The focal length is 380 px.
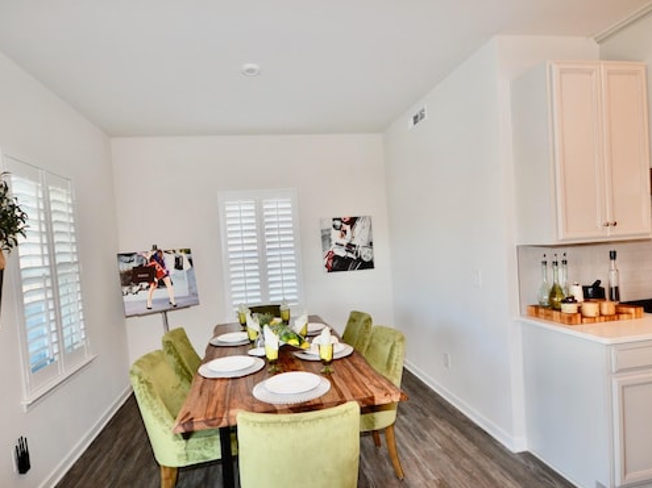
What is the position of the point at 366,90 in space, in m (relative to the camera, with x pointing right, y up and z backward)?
(0.35, 1.35, -3.39)

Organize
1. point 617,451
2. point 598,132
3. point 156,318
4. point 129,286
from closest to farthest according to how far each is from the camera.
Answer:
point 617,451 → point 598,132 → point 129,286 → point 156,318

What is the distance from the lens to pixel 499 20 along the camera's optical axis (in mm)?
2481

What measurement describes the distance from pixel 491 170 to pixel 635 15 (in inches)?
48.8

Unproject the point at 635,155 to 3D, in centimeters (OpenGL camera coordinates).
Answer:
(197, 56, -252)

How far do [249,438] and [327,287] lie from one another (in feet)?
10.6

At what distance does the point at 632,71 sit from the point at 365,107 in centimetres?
204

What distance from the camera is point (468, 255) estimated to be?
3.12m

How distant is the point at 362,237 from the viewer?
4666 millimetres

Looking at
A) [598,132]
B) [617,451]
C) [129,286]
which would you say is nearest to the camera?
[617,451]

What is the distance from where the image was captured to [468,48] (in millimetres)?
2803

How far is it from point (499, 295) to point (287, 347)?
61.4 inches

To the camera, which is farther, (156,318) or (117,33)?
(156,318)

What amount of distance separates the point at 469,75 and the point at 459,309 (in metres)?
1.88

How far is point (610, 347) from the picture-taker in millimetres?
2078

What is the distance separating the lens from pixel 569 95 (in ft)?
7.90

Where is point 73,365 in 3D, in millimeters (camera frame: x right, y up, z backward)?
(-1978, -948, -2862)

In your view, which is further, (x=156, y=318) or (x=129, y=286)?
(x=156, y=318)

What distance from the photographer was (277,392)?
179cm

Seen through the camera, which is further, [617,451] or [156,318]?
[156,318]

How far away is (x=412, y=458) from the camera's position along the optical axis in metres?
2.62

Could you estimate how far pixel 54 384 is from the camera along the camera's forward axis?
2.54 meters

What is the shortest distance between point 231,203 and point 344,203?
53.0 inches
